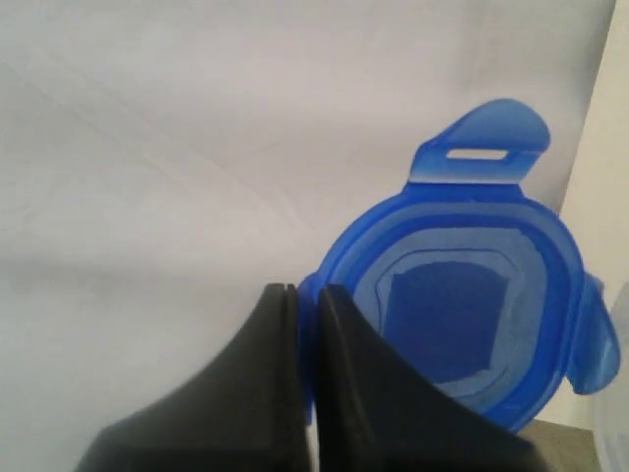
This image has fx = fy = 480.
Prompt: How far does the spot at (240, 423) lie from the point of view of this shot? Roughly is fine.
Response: 0.06 m

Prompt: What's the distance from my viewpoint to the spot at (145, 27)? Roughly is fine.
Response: 0.40 m

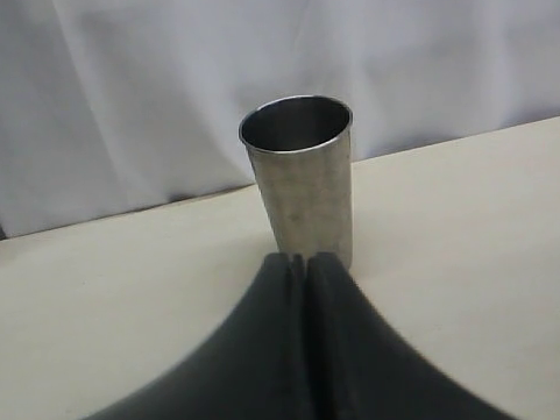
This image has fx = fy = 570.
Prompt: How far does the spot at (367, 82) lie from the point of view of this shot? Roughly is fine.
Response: 0.60 m

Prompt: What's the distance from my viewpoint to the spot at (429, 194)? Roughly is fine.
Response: 0.59 m

